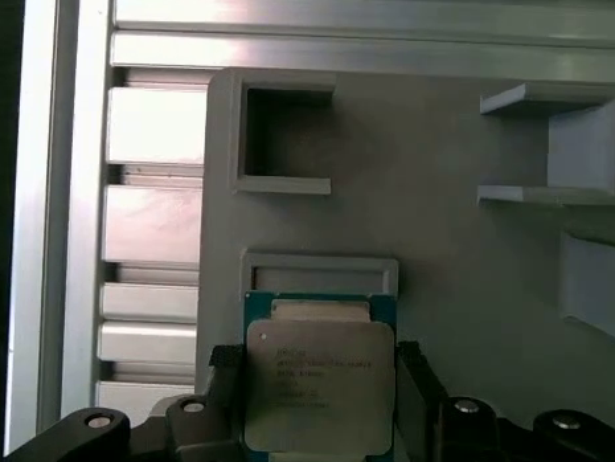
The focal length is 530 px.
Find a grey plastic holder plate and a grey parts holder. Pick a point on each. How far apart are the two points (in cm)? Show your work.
Grey plastic holder plate: at (405, 147), depth ≈ 20.6 cm
Grey parts holder: at (582, 117), depth ≈ 18.2 cm
Gap across the image ≈ 5.8 cm
Depth gap = 20.6 − 18.2 = 2.4 cm
Straight-line distance = √(gap across the image² + depth gap²) = √(5.8² + 2.4²) = 6.3 cm
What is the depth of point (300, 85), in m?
0.172
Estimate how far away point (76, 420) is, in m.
0.107
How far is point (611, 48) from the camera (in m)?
0.215
